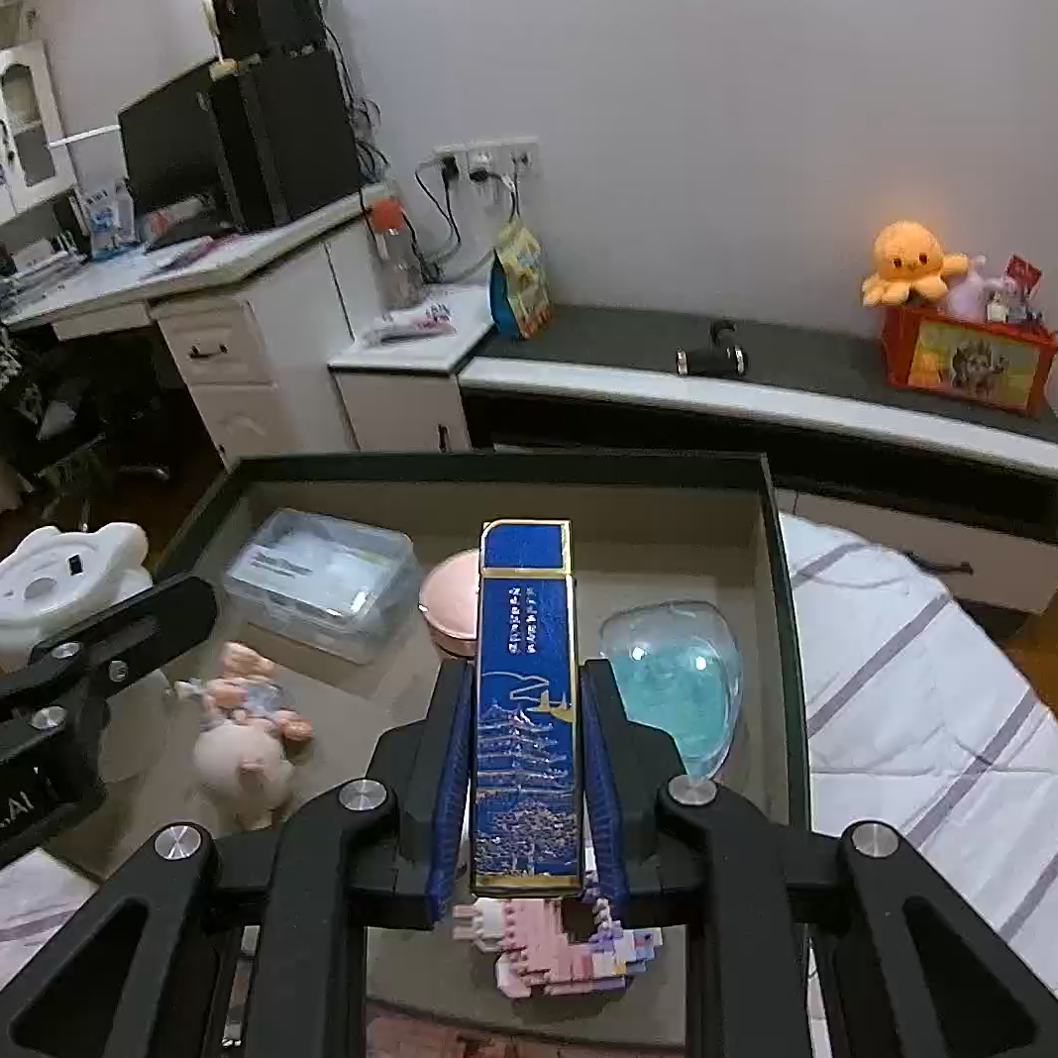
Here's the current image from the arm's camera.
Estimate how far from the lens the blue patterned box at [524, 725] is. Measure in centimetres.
Estimated at 10.0 centimetres.
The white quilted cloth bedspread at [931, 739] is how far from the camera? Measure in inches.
Maybe 7.7 inches.
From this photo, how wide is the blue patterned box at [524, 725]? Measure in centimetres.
Around 1.7 centimetres, I'd say.
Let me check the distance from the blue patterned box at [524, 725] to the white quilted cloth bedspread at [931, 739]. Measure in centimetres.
Roughly 19.8 centimetres.
